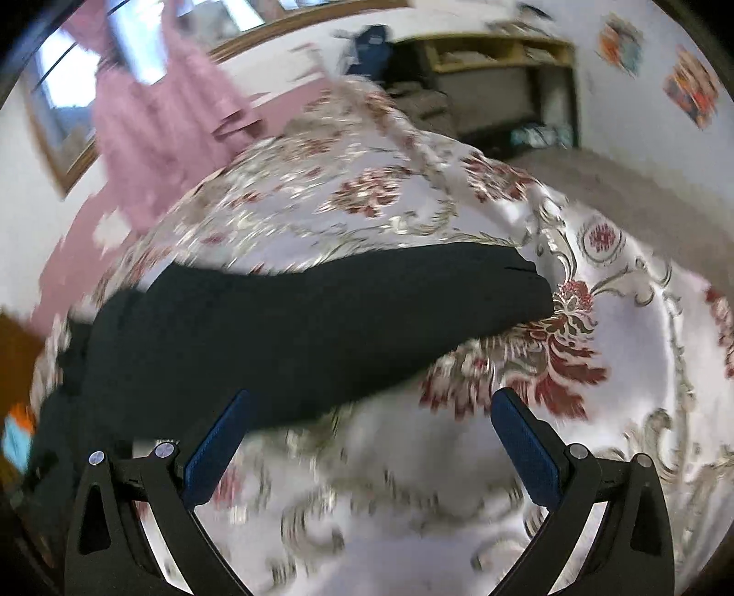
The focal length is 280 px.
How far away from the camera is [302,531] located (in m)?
0.173

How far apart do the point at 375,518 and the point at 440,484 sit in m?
0.057

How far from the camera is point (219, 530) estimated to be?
16.7 centimetres

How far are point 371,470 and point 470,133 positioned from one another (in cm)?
121.4

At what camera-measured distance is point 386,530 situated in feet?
0.532

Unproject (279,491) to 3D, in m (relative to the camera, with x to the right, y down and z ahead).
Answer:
(-0.079, 0.160, 0.202)

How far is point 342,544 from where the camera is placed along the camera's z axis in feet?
0.526

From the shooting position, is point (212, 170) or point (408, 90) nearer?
point (408, 90)

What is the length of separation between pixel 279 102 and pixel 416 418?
1.234 meters

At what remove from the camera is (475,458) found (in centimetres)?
17.2

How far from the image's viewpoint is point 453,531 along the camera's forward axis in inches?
5.70

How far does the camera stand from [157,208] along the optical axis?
2.849 ft

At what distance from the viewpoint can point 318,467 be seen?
0.220 m

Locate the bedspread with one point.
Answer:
[597,413]

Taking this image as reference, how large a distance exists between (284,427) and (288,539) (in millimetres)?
112

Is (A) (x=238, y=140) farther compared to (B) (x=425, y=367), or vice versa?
(A) (x=238, y=140)

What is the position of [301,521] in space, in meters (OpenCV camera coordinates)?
(-0.056, 0.175, 0.181)

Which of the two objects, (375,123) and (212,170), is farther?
(212,170)
